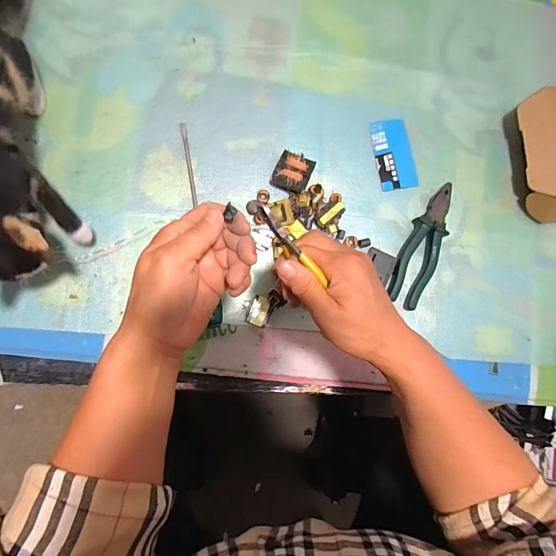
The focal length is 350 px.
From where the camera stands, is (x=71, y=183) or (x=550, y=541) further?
(x=71, y=183)

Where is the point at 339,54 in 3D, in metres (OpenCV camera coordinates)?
(0.096, -0.345, 0.537)

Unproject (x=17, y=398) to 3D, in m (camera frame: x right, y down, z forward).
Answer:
(-0.515, 0.238, 0.688)

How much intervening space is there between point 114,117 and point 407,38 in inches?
18.28

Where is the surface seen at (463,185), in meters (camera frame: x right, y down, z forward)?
(0.284, -0.142, 0.532)

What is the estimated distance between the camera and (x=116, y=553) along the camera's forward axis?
9.23 inches

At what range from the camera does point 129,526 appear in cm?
23.9

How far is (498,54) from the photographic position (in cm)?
55.1

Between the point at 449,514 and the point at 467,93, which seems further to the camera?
the point at 467,93

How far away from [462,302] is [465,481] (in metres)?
0.300

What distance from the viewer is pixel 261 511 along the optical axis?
729 mm

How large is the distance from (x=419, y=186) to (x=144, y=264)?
0.437 meters

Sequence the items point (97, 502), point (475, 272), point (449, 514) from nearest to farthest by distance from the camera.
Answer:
point (97, 502) < point (449, 514) < point (475, 272)

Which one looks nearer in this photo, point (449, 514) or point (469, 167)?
point (449, 514)

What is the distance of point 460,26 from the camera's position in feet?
1.823

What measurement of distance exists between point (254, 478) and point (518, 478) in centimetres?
58.7

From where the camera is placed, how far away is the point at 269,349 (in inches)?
19.07

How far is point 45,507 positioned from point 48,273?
31.5 cm

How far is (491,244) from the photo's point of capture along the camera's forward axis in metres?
0.535

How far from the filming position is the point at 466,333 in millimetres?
514

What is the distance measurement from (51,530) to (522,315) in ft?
2.002

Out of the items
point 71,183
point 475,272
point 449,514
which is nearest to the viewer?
point 449,514

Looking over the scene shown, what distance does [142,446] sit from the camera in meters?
0.256
